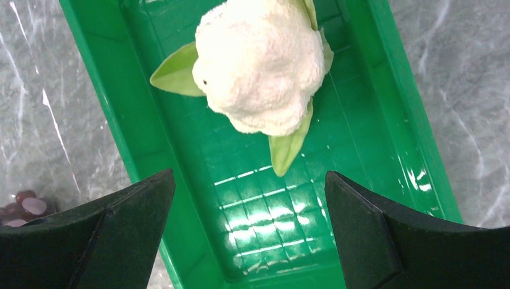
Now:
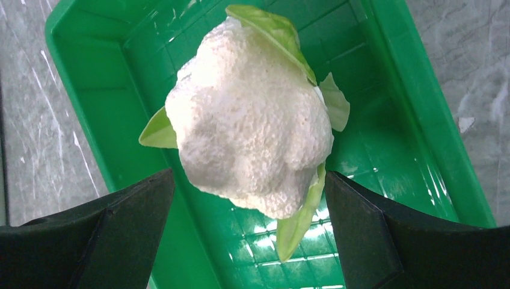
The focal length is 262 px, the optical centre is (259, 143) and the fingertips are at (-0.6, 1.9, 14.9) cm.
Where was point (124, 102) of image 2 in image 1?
[123, 54]
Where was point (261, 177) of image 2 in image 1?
[279, 89]
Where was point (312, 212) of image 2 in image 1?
[301, 139]
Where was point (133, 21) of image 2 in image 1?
out of view
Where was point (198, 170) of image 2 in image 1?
[228, 86]
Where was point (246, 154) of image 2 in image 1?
[271, 69]
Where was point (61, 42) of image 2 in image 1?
out of view
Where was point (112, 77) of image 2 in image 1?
[112, 29]
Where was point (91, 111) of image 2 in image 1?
[97, 54]
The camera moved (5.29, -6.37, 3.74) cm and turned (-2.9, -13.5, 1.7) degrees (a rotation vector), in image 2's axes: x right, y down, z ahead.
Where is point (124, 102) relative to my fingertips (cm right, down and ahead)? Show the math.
In image 1: (123, 54)
Lens distortion: small
With the camera's turn undone = (123, 54) rotated by (2.9, 13.5, -1.7) degrees = (190, 50)
Disparity in x = 190 - 124 = 66 px
Pixels from centre = 190 - 259 = -69 px
Depth = (focal length × move right - pixels from centre × move ahead) / disparity = (262 × 5.29 - (-69) × 3.74) / 66 = (1385.98 - (-258.06)) / 66 = 1644.04 / 66 = 24.9 cm
Right of the camera = (x - centre x) × depth / focal length = (124 - 259) × 24.9 / 262 = -12.8 cm
Down from the camera = (y - centre y) × depth / focal length = (102 - 143) × 24.9 / 262 = -3.9 cm
From the fingertips = (right, down, depth) - fingertips = (-12.8, -3.9, 24.9) - (-0.6, 1.9, 14.9) = (-12.2, -5.8, 10.0) cm
Between the fingers? no
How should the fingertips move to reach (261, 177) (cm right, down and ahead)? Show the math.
In image 1: (279, 89)
Lens distortion: small
With the camera's turn undone = (279, 89) rotated by (2.9, 13.5, -1.7) degrees = (342, 70)
Disparity in y = 70 - 177 = -107 px
Pixels from centre = 70 - 143 = -73 px
Depth = (focal length × move down - pixels from centre × move ahead) / disparity = (262 × (-6.37) - (-73) × 3.74) / (-107) = (-1668.94 - (-273.02)) / (-107) = -1395.92 / (-107) = 13.0 cm
Right of the camera = (x - centre x) × depth / focal length = (261 - 259) × 13.0 / 262 = 0.1 cm
Down from the camera = (y - centre y) × depth / focal length = (177 - 143) × 13.0 / 262 = 1.7 cm
From the fingertips = (right, down, depth) - fingertips = (0.1, 1.7, 13.0) - (-0.6, 1.9, 14.9) = (0.7, -0.2, -1.9) cm
Between the fingers? maybe
